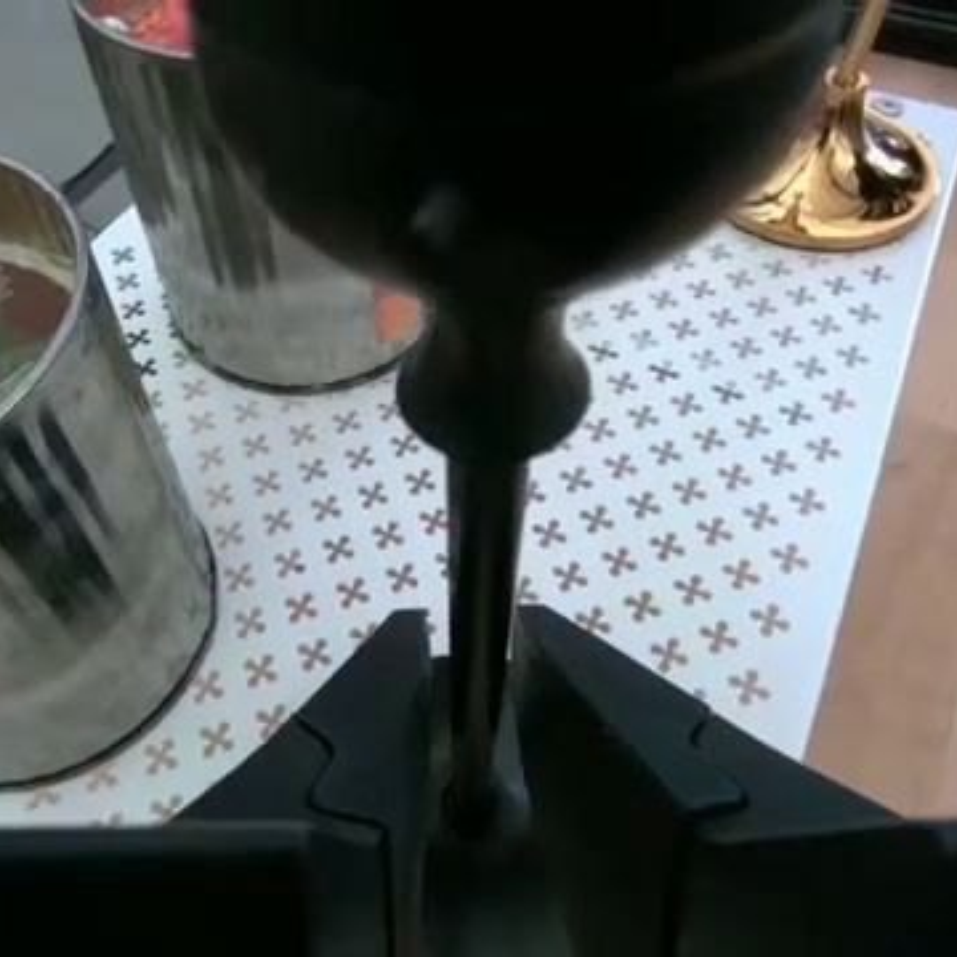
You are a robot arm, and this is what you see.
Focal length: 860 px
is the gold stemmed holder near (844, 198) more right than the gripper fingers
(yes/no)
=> yes
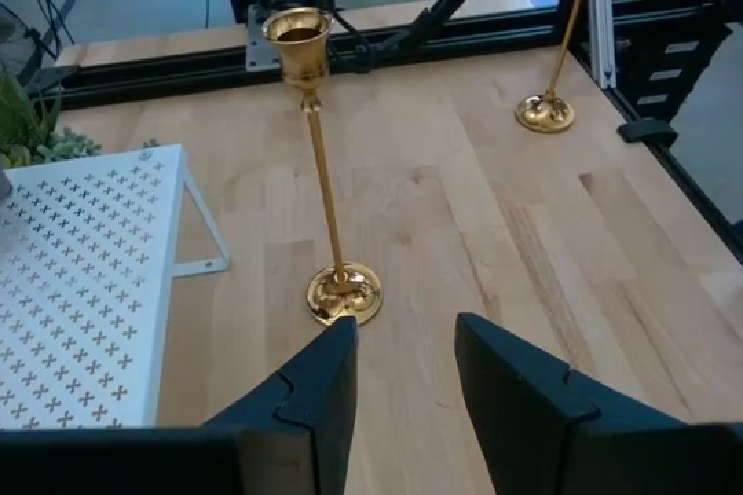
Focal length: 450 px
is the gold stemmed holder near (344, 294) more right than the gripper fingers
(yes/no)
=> no
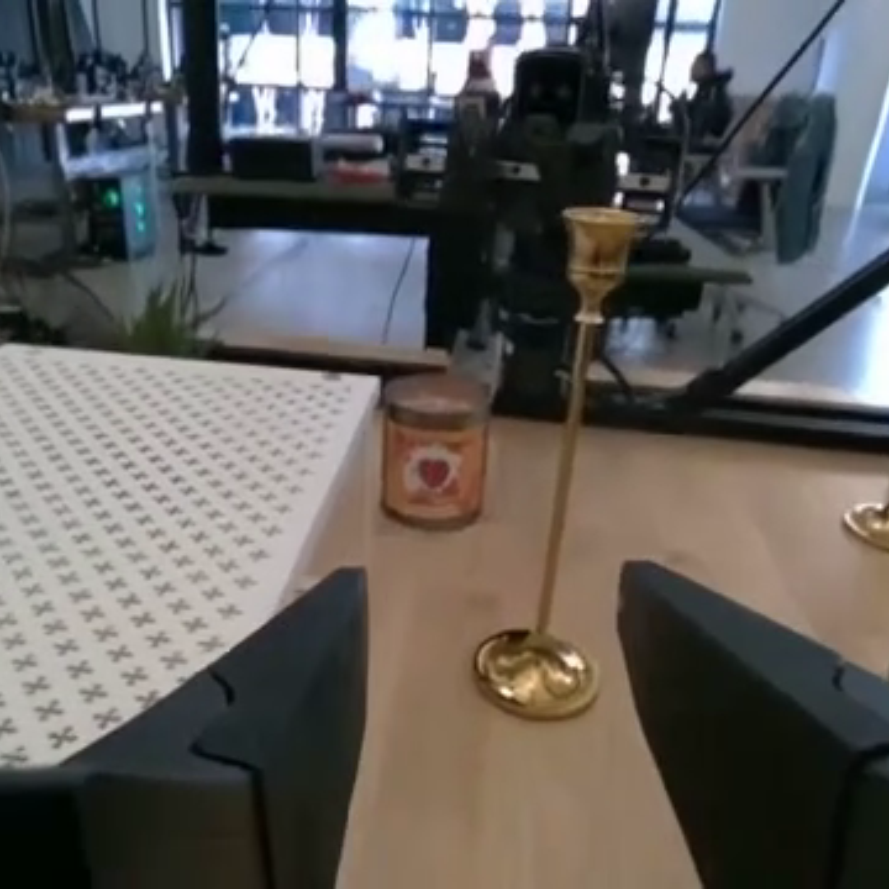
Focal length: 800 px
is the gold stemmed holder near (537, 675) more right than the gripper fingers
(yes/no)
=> yes
